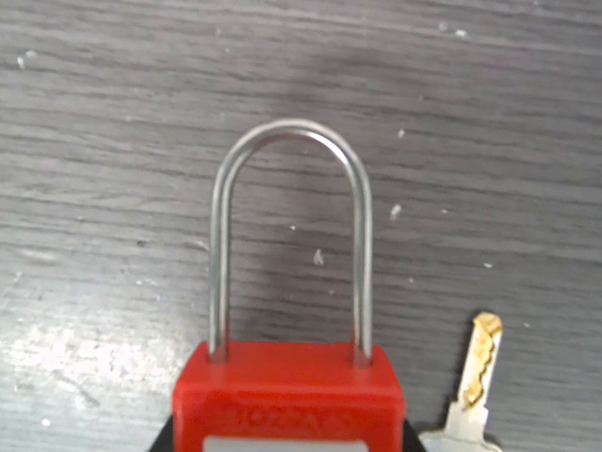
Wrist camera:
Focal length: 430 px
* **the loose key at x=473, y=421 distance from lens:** 4.6 inches
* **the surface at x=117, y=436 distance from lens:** 4.6 inches
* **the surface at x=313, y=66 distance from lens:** 3.9 inches
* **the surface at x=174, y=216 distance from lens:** 4.2 inches
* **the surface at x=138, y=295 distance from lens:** 4.3 inches
